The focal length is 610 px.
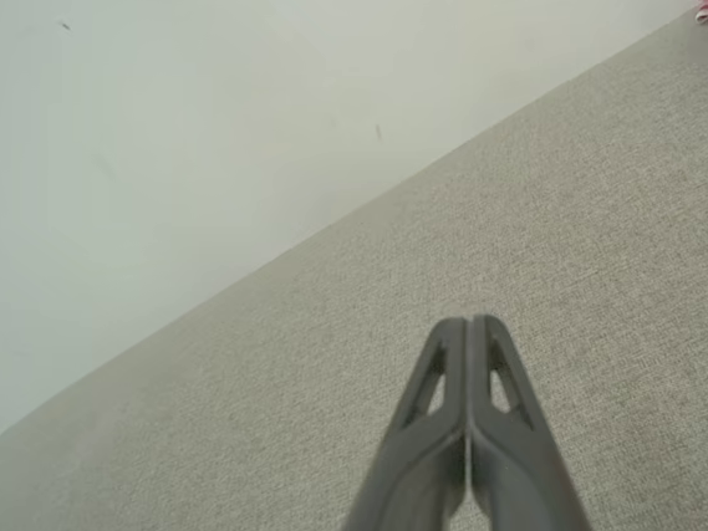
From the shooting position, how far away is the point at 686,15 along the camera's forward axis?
1.306 ft

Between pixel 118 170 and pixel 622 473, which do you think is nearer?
pixel 622 473

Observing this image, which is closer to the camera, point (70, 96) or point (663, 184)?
point (663, 184)

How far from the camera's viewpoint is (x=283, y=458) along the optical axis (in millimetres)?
289

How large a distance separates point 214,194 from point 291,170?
9.3 centimetres

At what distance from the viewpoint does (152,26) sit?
2.150 ft

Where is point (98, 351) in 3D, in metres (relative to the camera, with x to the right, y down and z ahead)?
(-0.325, 0.114, 0.868)

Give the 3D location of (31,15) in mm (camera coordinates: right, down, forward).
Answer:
(-300, -236, 668)

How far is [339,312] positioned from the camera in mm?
361

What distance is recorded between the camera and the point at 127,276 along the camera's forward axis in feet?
2.644

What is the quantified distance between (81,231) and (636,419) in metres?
0.725

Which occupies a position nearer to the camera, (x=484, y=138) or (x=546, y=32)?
(x=484, y=138)

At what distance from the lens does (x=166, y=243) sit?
774mm

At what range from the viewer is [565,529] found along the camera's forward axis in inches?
2.37

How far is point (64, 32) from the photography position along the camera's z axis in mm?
671

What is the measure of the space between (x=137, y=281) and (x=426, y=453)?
2.545ft

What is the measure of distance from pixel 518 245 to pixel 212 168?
0.496 meters

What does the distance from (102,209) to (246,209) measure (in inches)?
6.29

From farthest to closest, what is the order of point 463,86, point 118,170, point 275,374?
point 118,170, point 463,86, point 275,374

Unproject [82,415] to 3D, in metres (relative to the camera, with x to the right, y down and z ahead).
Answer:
(-0.208, 0.119, 0.518)

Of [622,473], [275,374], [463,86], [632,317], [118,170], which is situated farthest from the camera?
[118,170]

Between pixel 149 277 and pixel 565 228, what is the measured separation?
62.8 centimetres

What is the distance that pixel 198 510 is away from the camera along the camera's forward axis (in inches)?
11.96
